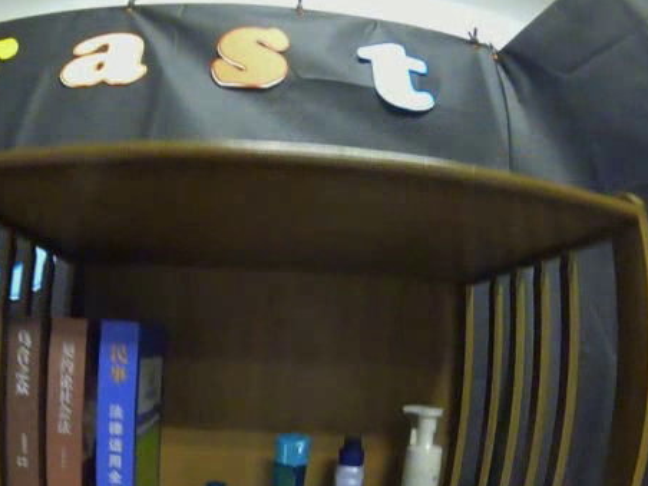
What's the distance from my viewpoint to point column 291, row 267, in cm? 61.8
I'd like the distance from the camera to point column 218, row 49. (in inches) 43.4
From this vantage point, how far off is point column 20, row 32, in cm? 105.2
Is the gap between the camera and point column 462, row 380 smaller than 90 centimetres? Yes
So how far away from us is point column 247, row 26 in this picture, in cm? 115.1
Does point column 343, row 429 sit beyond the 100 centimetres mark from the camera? No
